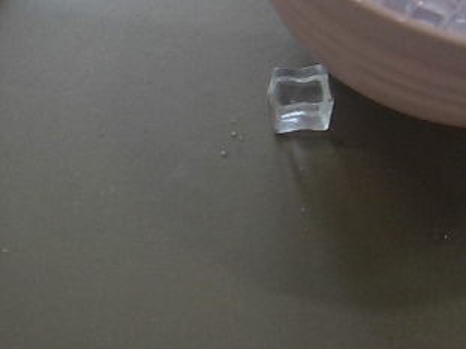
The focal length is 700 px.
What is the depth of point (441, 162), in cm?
28.9
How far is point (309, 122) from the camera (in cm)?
30.1
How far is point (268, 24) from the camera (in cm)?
33.4
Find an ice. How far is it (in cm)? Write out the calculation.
Pixel: (298, 93)
Opposite edges: (268, 100), (331, 97)
Span in pixels = √((331 − 268)² + (100 − 97)²) = 63 px
Real span ≈ 2.8 cm
Distance from the camera = focal length × real span ÷ span in pixels = 700 × 2.8 ÷ 63 = 31.1 cm
